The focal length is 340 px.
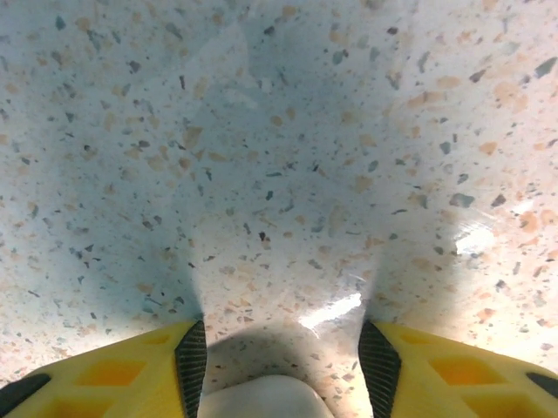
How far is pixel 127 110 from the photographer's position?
0.072 metres

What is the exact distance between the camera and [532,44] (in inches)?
2.40

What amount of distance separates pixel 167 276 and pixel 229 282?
16mm

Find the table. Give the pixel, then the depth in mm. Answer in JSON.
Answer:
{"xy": [261, 131], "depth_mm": 71}

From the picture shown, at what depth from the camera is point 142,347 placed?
0.242 feet

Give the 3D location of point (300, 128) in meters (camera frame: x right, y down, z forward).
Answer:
(0.004, -0.017, 0.070)

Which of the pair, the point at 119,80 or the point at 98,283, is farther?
the point at 98,283

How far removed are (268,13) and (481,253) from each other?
69 mm

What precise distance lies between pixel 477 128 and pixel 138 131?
7.0cm

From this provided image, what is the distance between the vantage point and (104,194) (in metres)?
0.081

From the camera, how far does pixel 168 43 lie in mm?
66

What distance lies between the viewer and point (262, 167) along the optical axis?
0.074 metres

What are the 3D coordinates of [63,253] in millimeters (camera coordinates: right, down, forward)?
(-57, 11, 89)

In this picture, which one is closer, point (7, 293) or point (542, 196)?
point (542, 196)

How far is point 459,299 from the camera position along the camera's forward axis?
0.084m

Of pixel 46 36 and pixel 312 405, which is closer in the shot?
pixel 46 36

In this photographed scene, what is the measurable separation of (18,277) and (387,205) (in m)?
0.099

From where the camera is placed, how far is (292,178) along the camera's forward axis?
75mm
